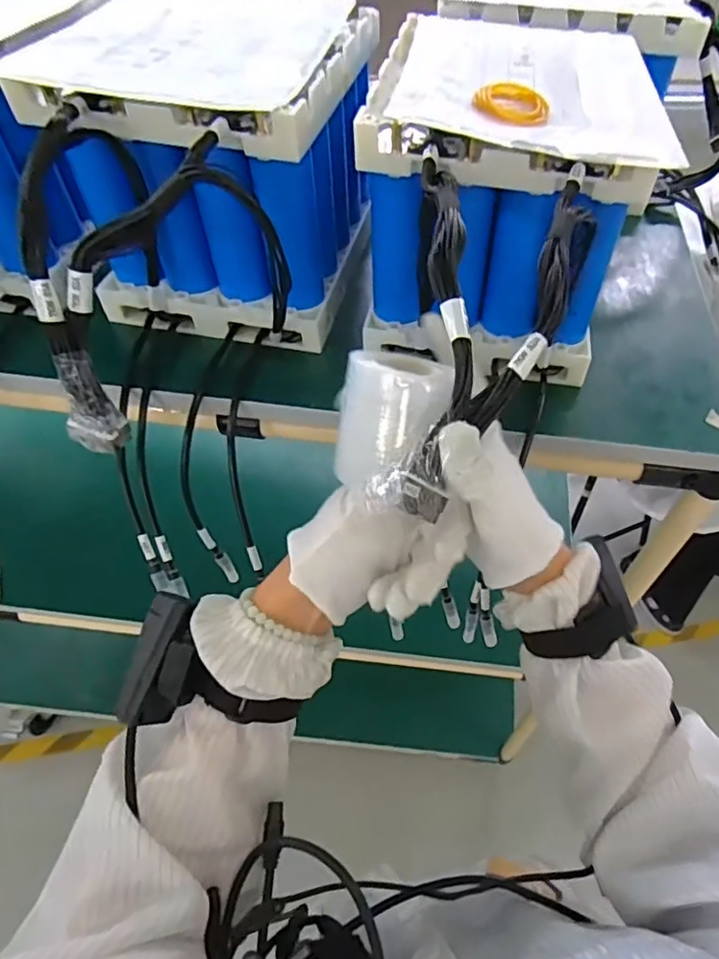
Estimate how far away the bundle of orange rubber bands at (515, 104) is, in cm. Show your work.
Endpoints: (473, 96), (549, 115)
Real size: about 4.7 cm
Size in pixels = sqrt((549 - 473)^2 + (115 - 96)^2) = 78 px
Focal length: about 570 px
Distance from the camera = focal length * real size / size in pixels = 570 * 4.7 / 78 = 34.3 cm
